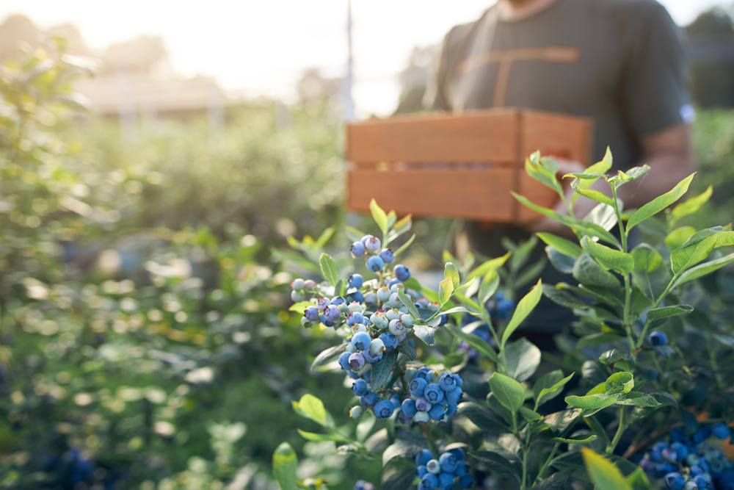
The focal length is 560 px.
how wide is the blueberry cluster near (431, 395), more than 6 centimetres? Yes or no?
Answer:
no
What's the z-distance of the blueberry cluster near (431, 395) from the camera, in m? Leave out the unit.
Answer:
0.321
